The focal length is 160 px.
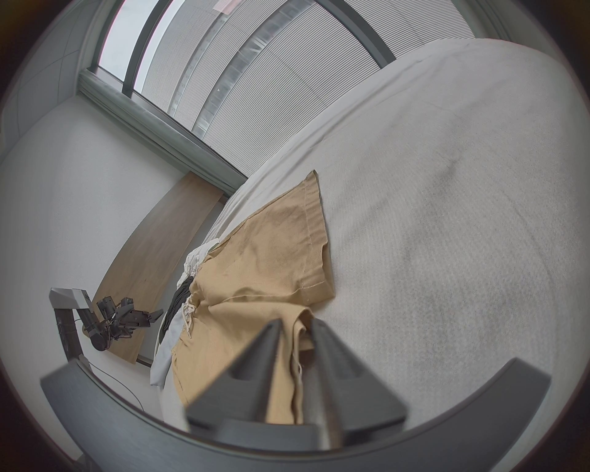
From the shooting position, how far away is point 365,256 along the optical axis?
4.37 inches

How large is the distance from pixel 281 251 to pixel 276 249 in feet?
0.05

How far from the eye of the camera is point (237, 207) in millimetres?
647

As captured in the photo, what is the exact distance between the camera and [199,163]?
1153mm

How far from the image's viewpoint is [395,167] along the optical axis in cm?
13.3

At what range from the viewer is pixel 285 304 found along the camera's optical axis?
0.10m

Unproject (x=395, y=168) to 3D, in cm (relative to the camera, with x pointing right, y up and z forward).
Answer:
(9.9, 6.6, 13.3)

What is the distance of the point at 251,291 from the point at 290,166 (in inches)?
14.71

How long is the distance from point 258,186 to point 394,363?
0.63 meters

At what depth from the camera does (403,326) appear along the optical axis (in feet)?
0.22

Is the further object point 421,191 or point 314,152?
point 314,152

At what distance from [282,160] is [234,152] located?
3.006 feet

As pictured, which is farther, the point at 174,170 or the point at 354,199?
the point at 174,170

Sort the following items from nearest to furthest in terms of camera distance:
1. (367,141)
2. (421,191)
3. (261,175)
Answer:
1. (421,191)
2. (367,141)
3. (261,175)

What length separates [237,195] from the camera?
1.09 meters

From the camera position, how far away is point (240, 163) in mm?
1281

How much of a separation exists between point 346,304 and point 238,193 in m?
1.16

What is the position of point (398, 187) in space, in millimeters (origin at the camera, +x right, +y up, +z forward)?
(90, 42, 119)

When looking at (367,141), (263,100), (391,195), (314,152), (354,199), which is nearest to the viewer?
(391,195)

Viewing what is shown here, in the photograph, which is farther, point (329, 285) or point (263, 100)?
point (263, 100)

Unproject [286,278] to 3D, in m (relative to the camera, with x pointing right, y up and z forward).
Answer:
(-0.007, -0.039, 0.144)

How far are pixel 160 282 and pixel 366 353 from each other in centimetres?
118.9

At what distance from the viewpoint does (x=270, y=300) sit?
119mm
